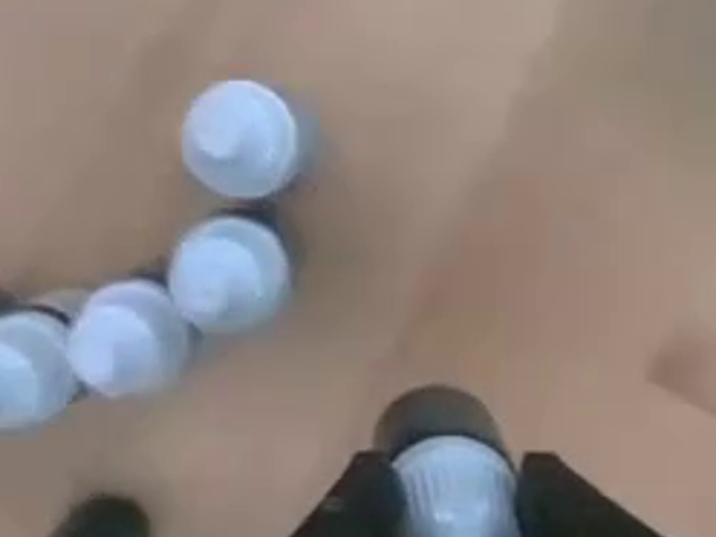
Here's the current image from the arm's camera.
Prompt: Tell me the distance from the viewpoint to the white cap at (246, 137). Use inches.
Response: about 5.3 inches

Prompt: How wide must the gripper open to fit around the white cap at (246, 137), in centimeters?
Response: about 1.9 centimeters

